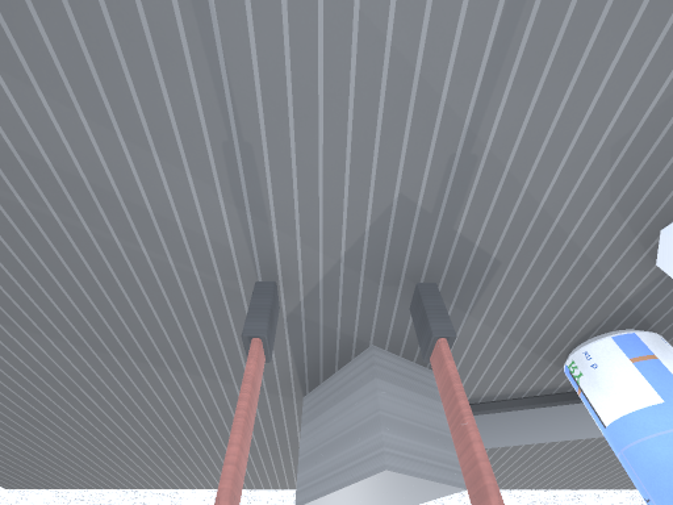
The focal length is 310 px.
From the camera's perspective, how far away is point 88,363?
192 mm

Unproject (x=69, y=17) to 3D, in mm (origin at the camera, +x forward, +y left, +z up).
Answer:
(84, 73, 64)

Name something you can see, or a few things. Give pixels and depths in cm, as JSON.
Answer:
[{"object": "phone", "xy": [534, 420], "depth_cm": 22.8}, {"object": "block", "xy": [376, 437], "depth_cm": 14.5}]

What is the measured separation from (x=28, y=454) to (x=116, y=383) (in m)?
0.190

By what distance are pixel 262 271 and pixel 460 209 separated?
91 millimetres

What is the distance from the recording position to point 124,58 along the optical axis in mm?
90

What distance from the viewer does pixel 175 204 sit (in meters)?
0.121

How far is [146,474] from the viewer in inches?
12.81

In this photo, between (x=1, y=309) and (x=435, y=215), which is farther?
(x=1, y=309)

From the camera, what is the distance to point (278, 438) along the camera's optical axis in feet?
0.878

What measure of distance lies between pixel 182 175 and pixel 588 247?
17.2 centimetres

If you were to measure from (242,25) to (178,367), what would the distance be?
19.0cm

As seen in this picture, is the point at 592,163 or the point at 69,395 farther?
the point at 69,395

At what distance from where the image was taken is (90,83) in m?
0.094

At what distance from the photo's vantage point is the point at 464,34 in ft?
0.286

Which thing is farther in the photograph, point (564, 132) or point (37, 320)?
point (37, 320)

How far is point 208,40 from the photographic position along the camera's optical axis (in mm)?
88

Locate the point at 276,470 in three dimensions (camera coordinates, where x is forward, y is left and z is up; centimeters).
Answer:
(32.0, 6.2, -22.6)
